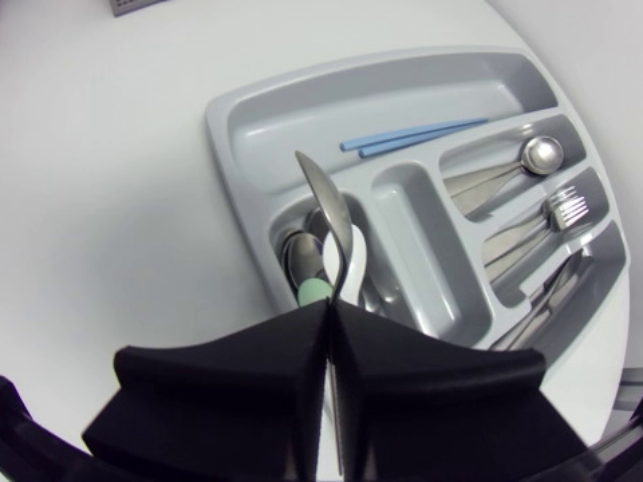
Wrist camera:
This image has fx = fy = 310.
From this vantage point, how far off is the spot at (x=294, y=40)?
24.4 cm.
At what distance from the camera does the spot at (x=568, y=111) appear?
23.7 cm.
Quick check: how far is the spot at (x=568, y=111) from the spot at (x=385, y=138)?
23.8 cm.
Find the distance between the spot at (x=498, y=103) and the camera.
28.5 cm.
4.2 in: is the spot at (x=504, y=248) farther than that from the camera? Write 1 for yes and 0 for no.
1
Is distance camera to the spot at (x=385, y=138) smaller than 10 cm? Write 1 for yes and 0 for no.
0
